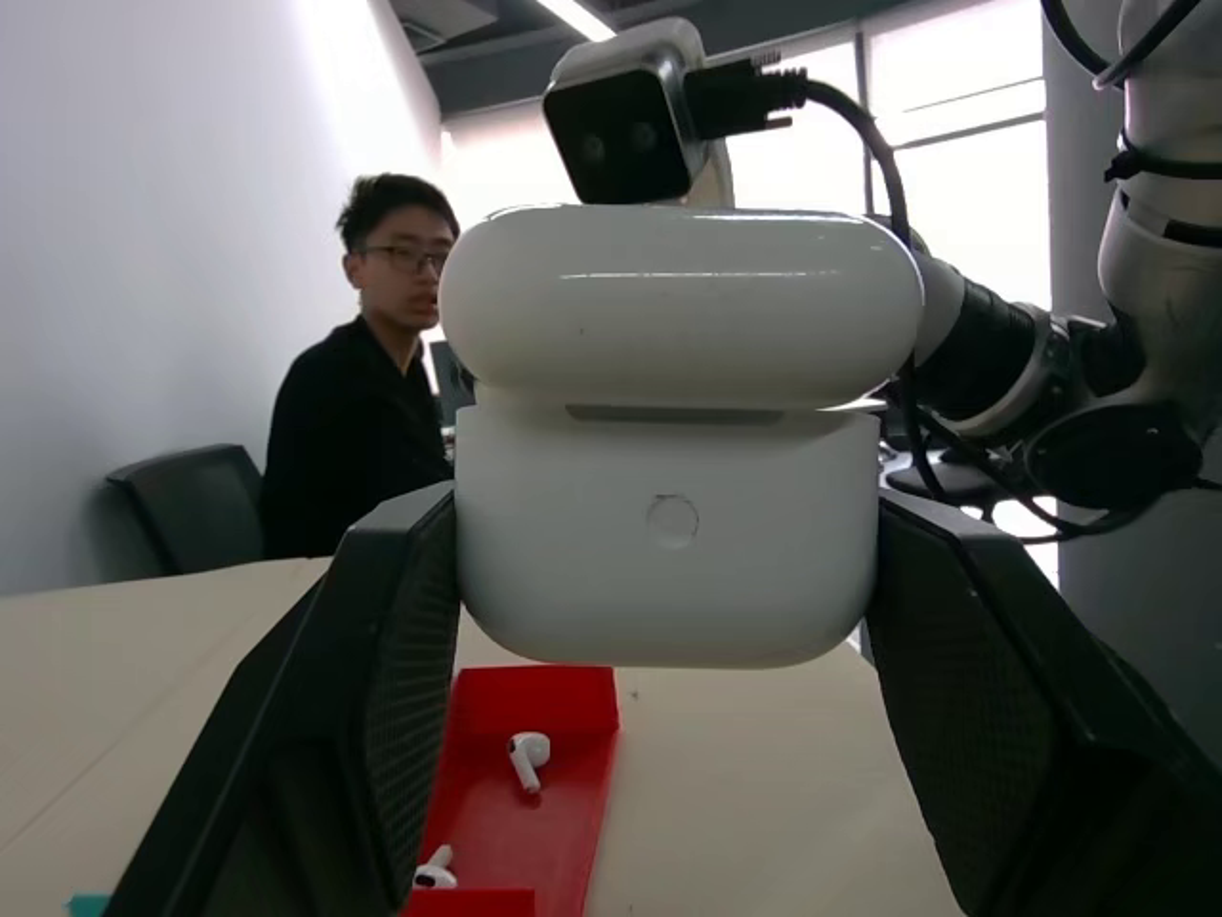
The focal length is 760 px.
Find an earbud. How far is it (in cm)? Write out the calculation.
Location: (527, 746)
Edge pixels: (528, 732), (528, 791)
Apparent size = 791 − 732 = 59 px
True size ≈ 2.5 cm
Depth = focal length × true size / apparent size = 760 × 2.5 / 59 = 32.2 cm
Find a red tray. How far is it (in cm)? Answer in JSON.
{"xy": [524, 849], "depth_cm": 28.8}
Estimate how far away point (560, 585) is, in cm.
8.6
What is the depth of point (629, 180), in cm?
22.8
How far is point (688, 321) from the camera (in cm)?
7.6
